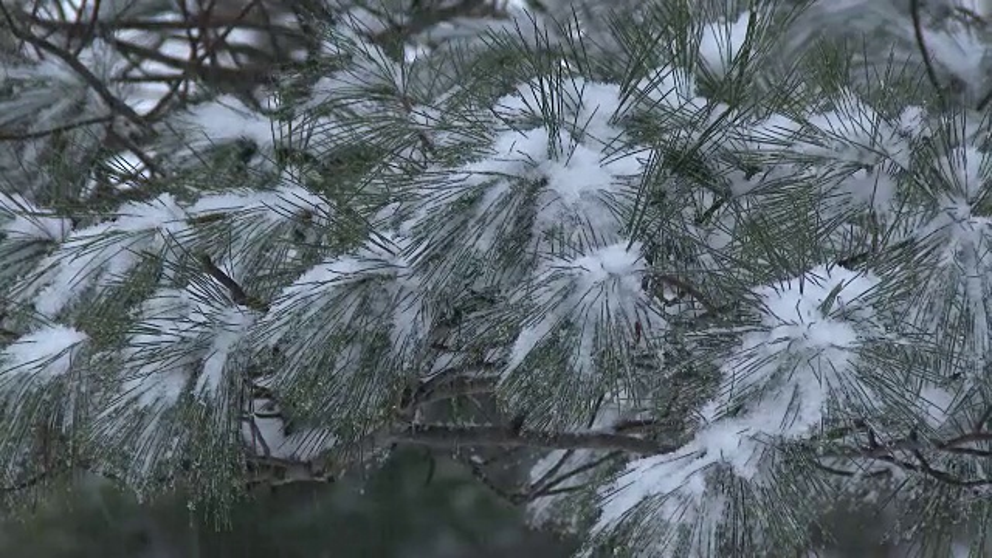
[request] Which one's nearer, the pine branch seen at (520, 437) or the clump of snow seen at (583, 299)?
[reply] the clump of snow
